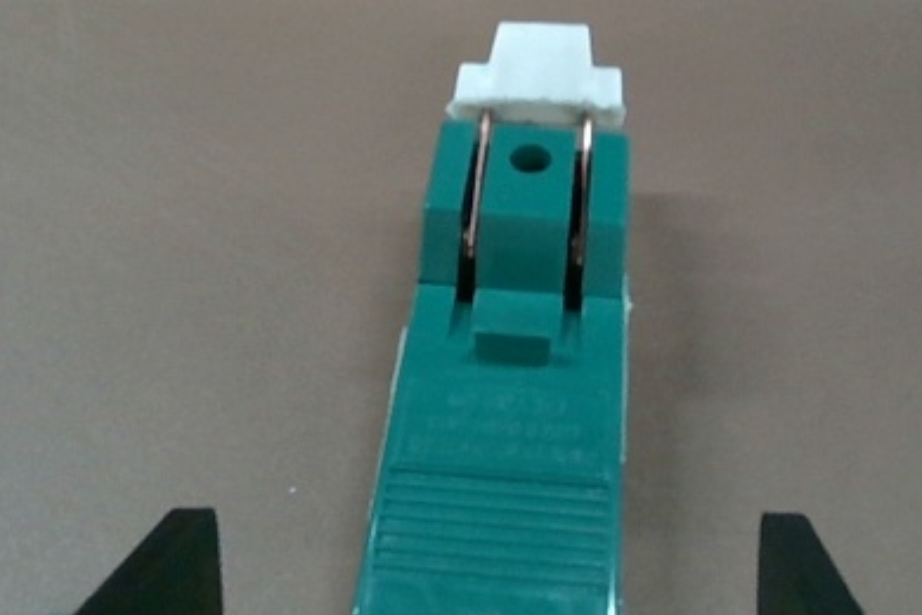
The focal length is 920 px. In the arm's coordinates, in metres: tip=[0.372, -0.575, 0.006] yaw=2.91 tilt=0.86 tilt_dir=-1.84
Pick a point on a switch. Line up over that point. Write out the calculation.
Switch: pixel (504, 448)
Spot straight below the gripper: (488, 564)
Error right in the image ≈ 0.003 m
Error up in the image ≈ 0.015 m
Image right, in the arm's axes = (cos(yaw), sin(yaw)) = (cos(2.91), sin(2.91)) = (-0.973, 0.230)
Image up, in the arm's axes = (-sin(yaw), cos(yaw)) = (-0.230, -0.973)
Move = error right * image right + error up * image up = 0.003 * (-0.973, 0.230) + 0.015 * (-0.230, -0.973) = (-0.006, -0.014) m
Goal = tip + move = (0.372, -0.575) + (-0.006, -0.014) = (0.366, -0.589) m
Distance to move = sqrt((-0.006)^2 + (-0.014)^2) = 0.015 m
Lined up before the move (within 0.02 m)? 0.015 < 0.02, so yes
